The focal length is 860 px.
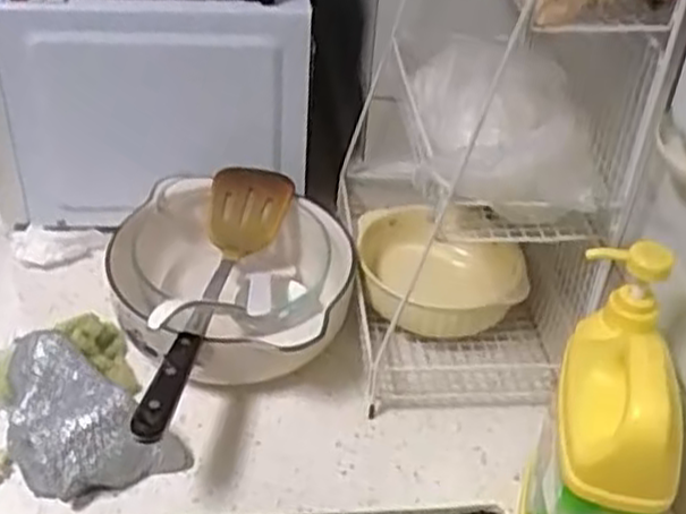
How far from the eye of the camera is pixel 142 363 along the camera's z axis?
2.585 feet

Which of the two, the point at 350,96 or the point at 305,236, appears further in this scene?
the point at 350,96

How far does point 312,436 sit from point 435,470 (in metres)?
0.11

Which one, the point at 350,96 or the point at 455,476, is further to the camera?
the point at 350,96

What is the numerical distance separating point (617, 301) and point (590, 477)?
0.423 feet

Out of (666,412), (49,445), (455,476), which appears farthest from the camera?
(455,476)

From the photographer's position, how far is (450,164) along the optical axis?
0.61 m

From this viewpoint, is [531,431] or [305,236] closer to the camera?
[531,431]

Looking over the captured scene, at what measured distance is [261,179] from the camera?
872mm

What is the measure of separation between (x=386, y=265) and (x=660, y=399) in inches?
17.96

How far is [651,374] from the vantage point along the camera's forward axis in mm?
494

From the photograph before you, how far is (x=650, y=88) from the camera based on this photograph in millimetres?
585

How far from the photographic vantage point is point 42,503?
664 millimetres

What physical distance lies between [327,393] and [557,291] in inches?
8.95

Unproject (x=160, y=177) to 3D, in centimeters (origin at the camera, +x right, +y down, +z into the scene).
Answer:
(-19.3, -8.5, 90.7)

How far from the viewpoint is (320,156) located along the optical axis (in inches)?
43.03

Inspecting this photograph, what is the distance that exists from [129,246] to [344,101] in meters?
0.37

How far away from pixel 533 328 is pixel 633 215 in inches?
7.92

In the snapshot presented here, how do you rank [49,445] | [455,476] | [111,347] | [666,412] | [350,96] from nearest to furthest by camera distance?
1. [666,412]
2. [49,445]
3. [455,476]
4. [111,347]
5. [350,96]

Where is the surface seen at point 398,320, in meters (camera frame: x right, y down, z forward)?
(0.052, 0.060, 0.805)

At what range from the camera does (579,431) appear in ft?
1.71

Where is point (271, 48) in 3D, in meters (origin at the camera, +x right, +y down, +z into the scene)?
(-0.068, -0.199, 0.816)

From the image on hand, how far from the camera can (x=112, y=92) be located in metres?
0.87
